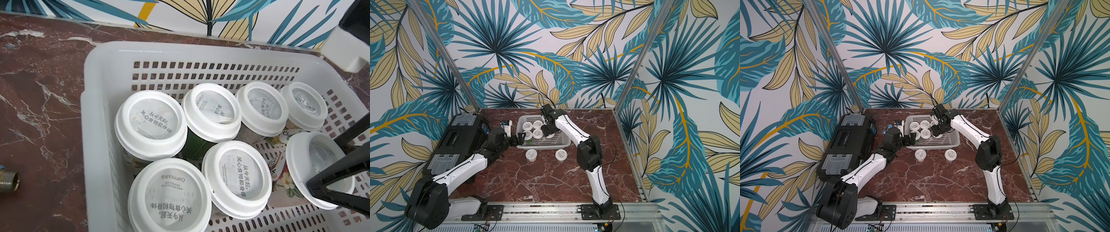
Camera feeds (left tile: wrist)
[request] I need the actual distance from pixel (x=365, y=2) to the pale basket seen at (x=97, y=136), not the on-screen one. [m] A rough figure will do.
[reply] Roughly 0.20 m.
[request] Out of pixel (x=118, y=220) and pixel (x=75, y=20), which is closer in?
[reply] Pixel (x=118, y=220) is the nearer one.
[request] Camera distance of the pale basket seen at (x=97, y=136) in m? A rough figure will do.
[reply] Around 0.18 m.
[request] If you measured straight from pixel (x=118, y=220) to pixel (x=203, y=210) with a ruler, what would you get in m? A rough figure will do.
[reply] Approximately 0.07 m.
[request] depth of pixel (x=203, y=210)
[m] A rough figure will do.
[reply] Somewhere near 0.19 m.
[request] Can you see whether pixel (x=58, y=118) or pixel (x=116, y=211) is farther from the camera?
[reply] Pixel (x=58, y=118), by depth.
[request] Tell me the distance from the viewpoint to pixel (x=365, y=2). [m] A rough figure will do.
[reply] Close to 0.15 m.
